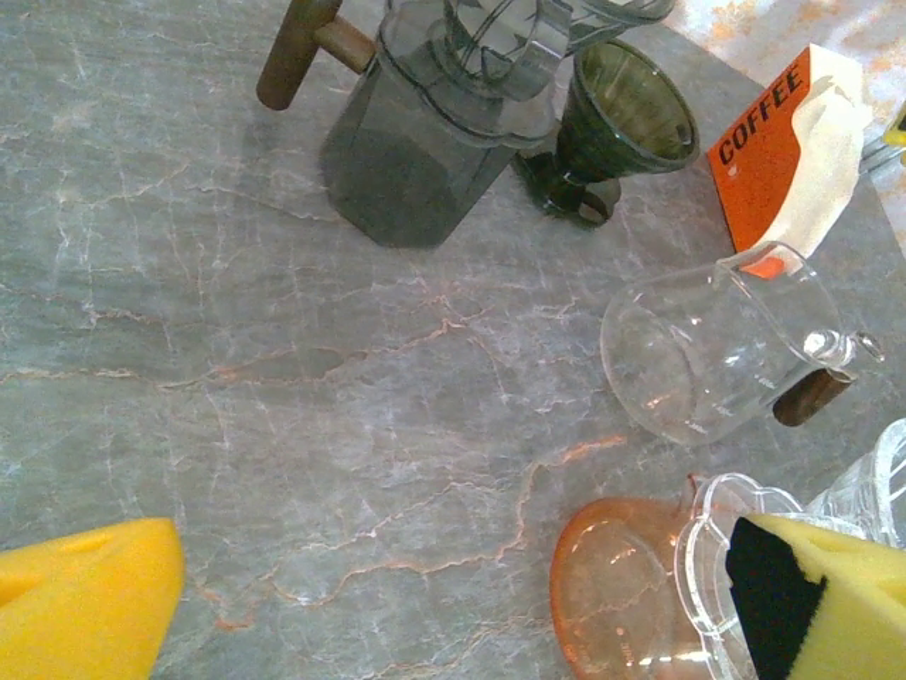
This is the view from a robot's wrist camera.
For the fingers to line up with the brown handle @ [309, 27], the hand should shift 6.7 cm to the left.
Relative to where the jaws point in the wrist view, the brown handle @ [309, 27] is 9.1 cm up.
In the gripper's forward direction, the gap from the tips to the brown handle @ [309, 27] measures 22.0 cm.
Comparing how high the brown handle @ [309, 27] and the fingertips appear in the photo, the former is higher.
